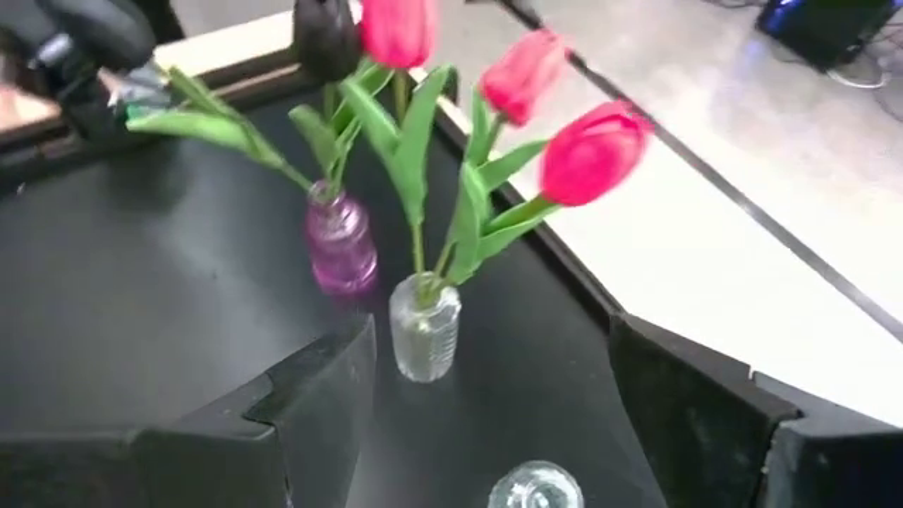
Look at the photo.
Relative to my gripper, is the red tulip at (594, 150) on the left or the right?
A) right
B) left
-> A
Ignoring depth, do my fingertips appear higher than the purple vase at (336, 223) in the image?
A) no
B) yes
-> A
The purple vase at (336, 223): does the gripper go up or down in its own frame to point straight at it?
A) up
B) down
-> B
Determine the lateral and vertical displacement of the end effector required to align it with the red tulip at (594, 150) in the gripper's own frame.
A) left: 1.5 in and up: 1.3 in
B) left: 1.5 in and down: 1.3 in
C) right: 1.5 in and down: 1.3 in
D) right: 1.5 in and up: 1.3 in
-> D
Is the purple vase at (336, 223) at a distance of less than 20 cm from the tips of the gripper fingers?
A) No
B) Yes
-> A
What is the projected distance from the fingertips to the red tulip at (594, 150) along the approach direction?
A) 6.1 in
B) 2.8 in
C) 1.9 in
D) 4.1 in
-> B
